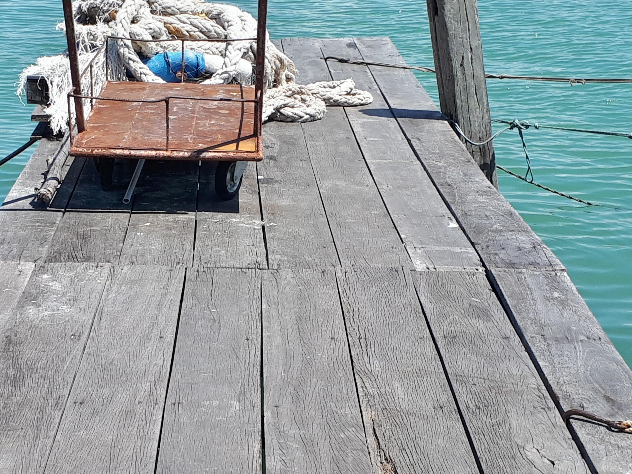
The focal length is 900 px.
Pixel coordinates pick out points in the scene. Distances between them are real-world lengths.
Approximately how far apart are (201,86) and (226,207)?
4.30 ft

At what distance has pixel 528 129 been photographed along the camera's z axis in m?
9.24

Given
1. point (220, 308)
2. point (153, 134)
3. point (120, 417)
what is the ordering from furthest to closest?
point (153, 134) → point (220, 308) → point (120, 417)

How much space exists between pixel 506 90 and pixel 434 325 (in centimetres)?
796

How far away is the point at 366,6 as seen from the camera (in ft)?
50.9

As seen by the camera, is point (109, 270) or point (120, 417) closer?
point (120, 417)

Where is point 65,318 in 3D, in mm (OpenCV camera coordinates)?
(-940, 305, 3313)

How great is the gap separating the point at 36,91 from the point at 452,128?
8.70 ft

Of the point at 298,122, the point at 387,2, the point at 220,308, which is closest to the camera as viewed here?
the point at 220,308

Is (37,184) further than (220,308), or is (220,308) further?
(37,184)

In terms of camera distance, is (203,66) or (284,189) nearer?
(284,189)

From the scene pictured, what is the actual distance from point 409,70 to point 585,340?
4168 mm

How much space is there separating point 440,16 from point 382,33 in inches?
309

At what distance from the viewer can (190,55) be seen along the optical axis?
6.22 m

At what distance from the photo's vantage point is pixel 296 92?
20.4ft

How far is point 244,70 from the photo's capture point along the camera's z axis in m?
5.92

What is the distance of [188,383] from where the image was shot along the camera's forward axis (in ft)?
9.68

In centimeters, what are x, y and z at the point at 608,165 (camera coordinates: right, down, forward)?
(264, -64, 850)

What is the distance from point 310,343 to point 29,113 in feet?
25.9

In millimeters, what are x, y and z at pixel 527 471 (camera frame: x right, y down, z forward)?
(611, 682, 2649)

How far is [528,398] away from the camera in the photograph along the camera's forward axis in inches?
118

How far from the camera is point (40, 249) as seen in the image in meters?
3.89

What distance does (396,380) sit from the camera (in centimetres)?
306
